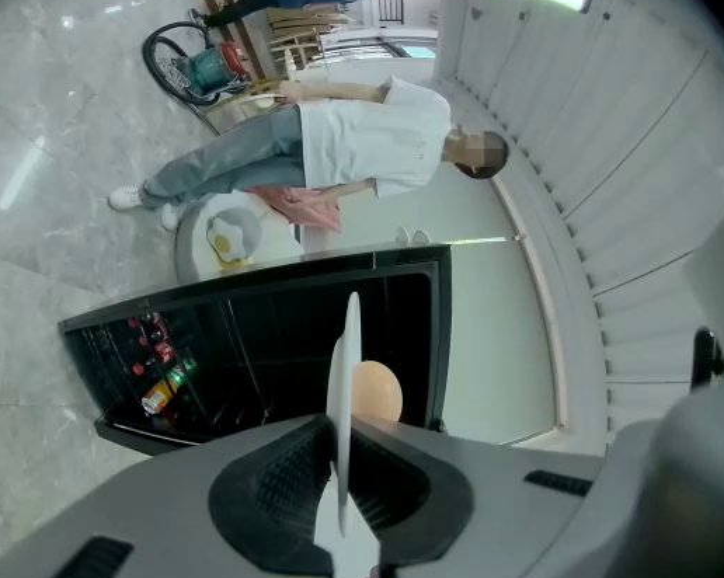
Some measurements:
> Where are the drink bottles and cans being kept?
inside the black fridge
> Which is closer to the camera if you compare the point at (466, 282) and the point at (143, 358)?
point at (143, 358)
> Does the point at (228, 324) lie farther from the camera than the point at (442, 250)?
Yes
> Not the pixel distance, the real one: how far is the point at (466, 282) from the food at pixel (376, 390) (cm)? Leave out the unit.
180.0
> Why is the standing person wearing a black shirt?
The standing person's shirt is actually white, not black.
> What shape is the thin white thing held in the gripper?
It looks like a thin, flat disc or plate seen edge-on.
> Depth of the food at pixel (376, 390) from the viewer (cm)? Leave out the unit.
11.8
